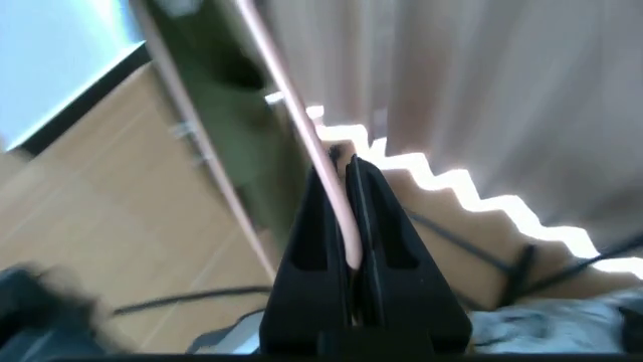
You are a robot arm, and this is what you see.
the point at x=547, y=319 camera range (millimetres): 504
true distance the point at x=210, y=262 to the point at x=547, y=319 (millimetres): 1031
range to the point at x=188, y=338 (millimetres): 1100
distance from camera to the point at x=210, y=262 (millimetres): 1201
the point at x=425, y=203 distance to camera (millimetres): 1136
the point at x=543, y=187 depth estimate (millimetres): 920
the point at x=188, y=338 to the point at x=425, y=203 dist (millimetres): 929
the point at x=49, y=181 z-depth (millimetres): 1505
